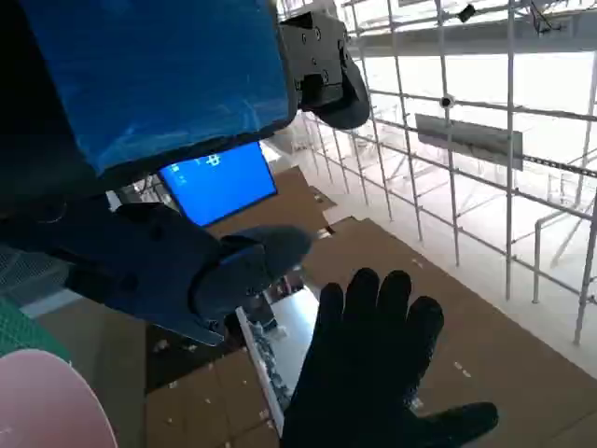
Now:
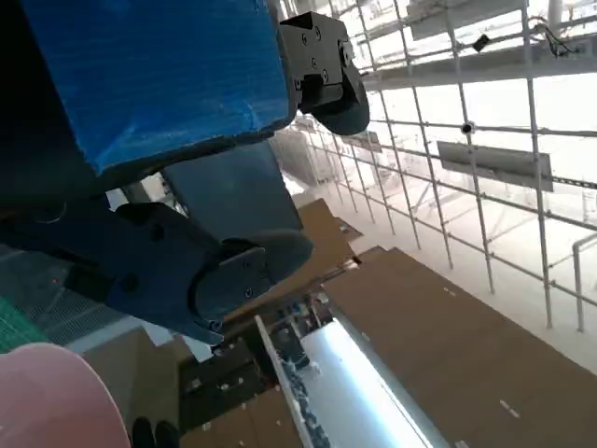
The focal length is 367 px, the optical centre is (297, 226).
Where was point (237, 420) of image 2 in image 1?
[204, 380]
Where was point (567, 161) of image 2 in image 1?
[539, 140]
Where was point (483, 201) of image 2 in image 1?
[456, 176]
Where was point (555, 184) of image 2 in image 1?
[525, 162]
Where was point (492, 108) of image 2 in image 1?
[472, 83]
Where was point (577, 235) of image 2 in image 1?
[541, 213]
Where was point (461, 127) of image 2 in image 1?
[440, 100]
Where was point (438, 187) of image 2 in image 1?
[414, 160]
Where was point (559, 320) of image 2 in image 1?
[516, 293]
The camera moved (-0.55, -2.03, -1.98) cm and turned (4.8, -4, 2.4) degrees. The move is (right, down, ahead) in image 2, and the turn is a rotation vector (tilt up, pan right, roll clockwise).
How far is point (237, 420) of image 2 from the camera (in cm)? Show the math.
Match in image 1: (204, 380)
Lens distortion: small
Without the rotation = (204, 380) rotated by (-4.8, 4, -2.4) degrees = (235, 418)
Parallax in x = 235 − 237 = -2 px, too small to triangulate
Depth ≈ 233.0 cm
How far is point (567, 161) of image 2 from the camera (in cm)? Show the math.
Match in image 1: (539, 140)
Lens distortion: small
Without the rotation = (539, 140) rotated by (-4.8, 4, -2.4) degrees = (569, 158)
Parallax in y = 158 − 161 = -3 px, too small to triangulate
Depth ≈ 252.9 cm
